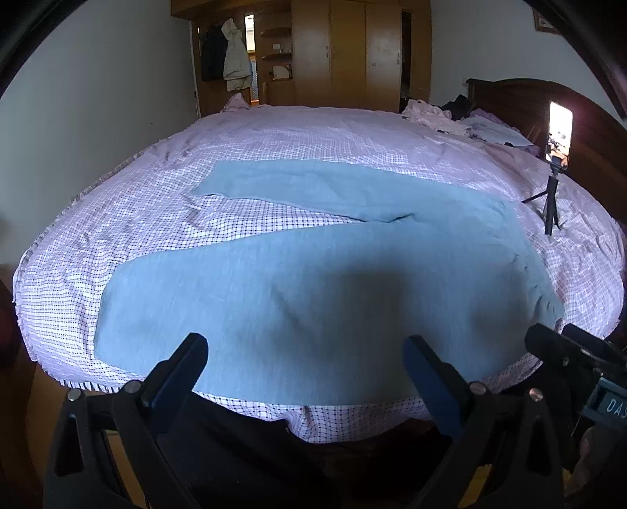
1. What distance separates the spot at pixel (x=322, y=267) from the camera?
25.3 cm
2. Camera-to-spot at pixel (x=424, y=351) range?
9.2 cm
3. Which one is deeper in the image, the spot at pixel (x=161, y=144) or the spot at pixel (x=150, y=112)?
The spot at pixel (x=150, y=112)
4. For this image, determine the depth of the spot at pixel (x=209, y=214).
32.5 cm
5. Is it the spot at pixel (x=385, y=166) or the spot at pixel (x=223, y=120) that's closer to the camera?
The spot at pixel (x=385, y=166)
